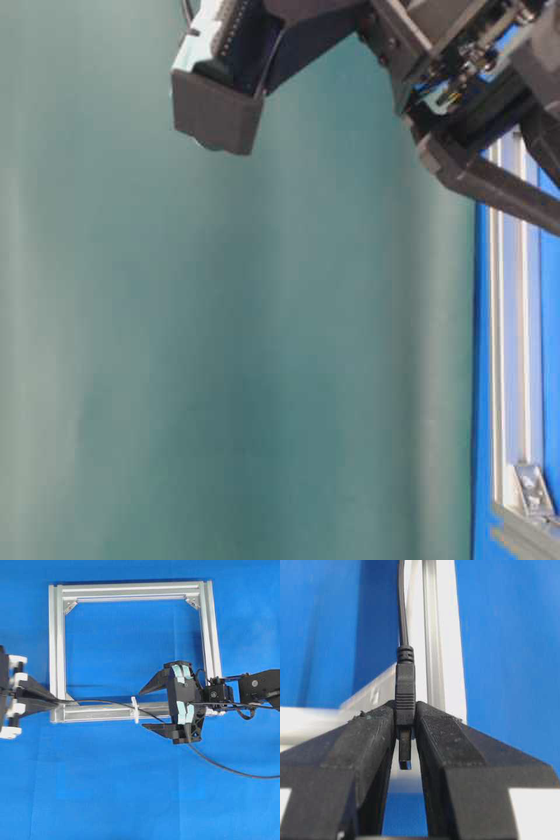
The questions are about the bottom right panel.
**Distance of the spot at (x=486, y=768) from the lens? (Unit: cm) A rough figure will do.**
Roughly 7 centimeters.

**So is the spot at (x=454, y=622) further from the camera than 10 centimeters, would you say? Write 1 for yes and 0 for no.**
1

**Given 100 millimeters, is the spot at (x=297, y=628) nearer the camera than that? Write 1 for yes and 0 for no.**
0

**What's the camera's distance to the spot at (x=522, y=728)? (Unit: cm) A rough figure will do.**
The spot at (x=522, y=728) sits about 23 centimeters away.

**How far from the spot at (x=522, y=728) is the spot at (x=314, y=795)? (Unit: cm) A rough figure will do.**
They're about 17 centimeters apart.

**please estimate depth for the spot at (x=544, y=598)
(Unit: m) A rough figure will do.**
Depth: 0.27 meters.

